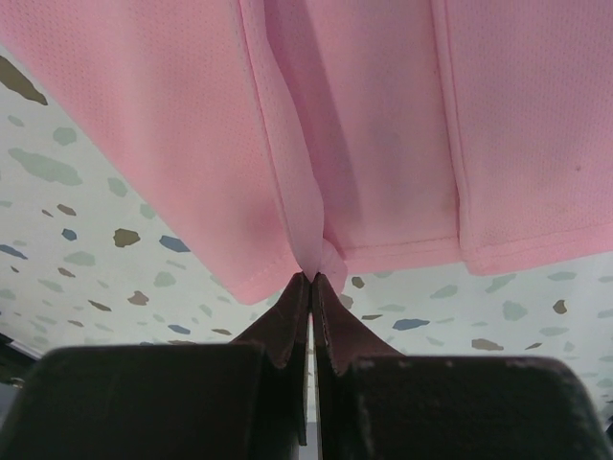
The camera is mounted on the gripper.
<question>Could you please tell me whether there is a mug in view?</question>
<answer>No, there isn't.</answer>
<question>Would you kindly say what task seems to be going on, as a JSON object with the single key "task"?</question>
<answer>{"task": "folding or spreading out a pink cloth"}</answer>
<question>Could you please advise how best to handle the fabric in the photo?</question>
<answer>Pinch an edge gently and move it slowly.</answer>
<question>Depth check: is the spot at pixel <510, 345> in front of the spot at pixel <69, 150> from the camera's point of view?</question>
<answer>No.</answer>
